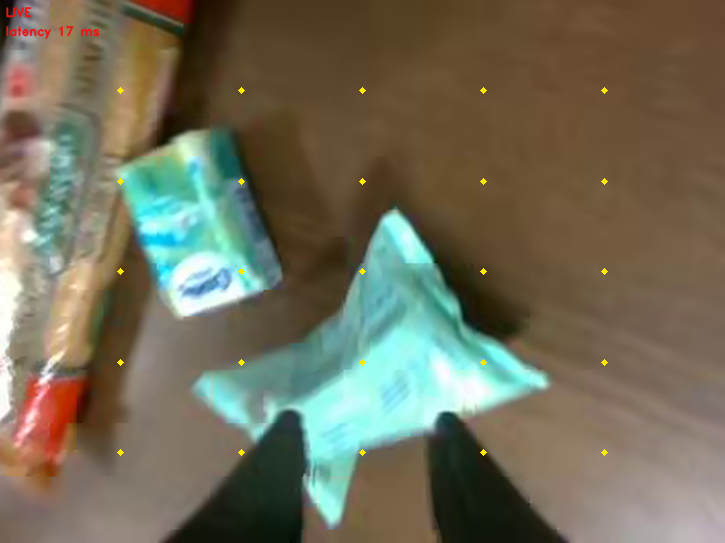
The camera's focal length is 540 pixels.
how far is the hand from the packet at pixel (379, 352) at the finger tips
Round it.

10 cm

